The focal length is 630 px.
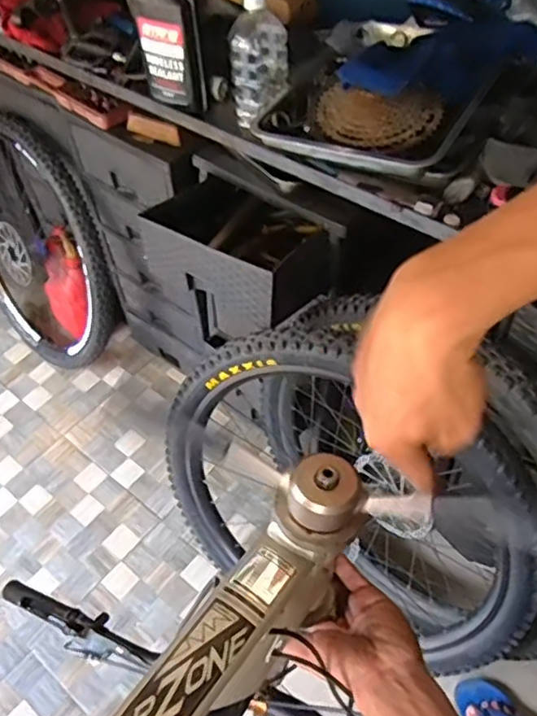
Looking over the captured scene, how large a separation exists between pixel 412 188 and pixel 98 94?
716 millimetres

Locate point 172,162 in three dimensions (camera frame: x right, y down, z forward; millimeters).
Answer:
(-185, -377, 1215)

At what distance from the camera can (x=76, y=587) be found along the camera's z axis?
1443 millimetres

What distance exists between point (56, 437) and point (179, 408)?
0.671m

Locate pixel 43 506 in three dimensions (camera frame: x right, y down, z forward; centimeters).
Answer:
(-57.6, 38.0, 159.1)

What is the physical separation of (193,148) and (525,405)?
75.8cm

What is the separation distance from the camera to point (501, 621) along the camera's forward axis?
3.322 feet

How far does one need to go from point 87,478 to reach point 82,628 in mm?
857

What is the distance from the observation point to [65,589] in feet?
4.718

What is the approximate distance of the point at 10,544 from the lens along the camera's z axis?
1527 mm

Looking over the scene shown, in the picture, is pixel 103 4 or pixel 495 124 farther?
pixel 103 4

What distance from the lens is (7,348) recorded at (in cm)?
192.4

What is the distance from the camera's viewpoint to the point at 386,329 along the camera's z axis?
342 millimetres

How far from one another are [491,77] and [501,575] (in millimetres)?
816

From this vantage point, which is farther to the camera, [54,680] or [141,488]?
[141,488]

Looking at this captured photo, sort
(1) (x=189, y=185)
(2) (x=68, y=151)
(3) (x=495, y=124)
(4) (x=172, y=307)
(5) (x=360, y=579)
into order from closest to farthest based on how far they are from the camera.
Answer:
1. (5) (x=360, y=579)
2. (3) (x=495, y=124)
3. (1) (x=189, y=185)
4. (2) (x=68, y=151)
5. (4) (x=172, y=307)

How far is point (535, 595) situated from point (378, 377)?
2.655ft

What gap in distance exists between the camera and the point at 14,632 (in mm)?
1398

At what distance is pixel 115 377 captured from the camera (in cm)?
184.8

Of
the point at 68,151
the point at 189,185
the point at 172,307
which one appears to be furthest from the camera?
the point at 172,307

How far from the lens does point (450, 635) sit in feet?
3.509

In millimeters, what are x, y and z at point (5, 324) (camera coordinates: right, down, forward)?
(-834, -107, 1977)

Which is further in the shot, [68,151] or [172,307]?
[172,307]
